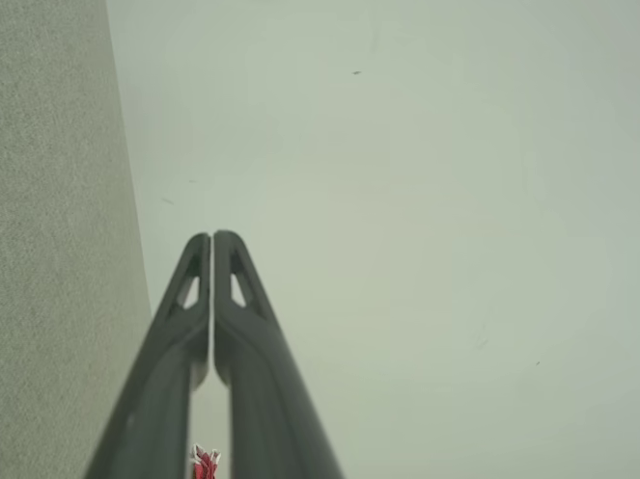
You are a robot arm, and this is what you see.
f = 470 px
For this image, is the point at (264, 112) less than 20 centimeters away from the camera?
No.
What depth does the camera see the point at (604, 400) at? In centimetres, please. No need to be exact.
Around 64 centimeters.
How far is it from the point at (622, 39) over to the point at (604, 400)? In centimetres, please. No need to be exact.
Around 42 centimeters.
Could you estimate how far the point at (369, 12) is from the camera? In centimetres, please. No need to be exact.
Around 43 centimeters.
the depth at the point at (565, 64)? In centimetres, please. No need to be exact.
Around 46 centimeters.
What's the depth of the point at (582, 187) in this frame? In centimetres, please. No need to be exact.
Around 52 centimeters.
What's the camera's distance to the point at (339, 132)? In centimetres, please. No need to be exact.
Around 48 centimeters.
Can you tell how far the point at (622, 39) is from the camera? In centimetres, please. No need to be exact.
Around 46 centimeters.
